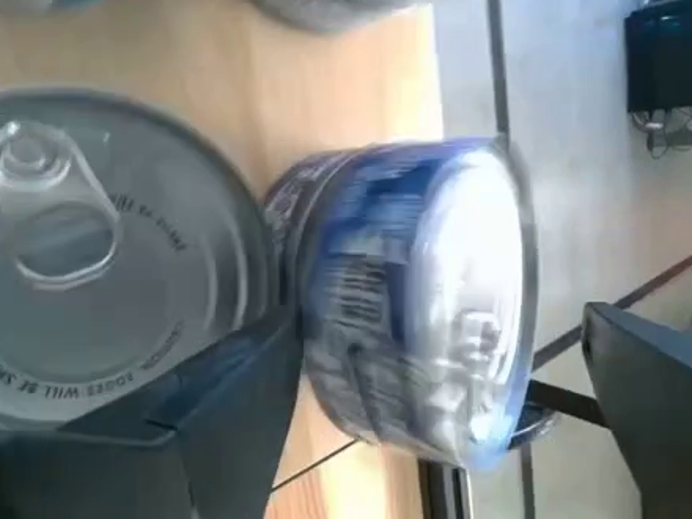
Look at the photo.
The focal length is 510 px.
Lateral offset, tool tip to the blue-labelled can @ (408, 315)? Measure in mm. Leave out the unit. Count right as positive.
-9
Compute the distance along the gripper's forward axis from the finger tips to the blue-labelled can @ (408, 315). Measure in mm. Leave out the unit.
13
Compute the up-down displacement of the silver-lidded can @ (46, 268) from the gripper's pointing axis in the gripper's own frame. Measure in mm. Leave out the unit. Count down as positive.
-14
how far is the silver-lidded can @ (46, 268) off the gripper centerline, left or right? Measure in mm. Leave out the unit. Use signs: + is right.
-83
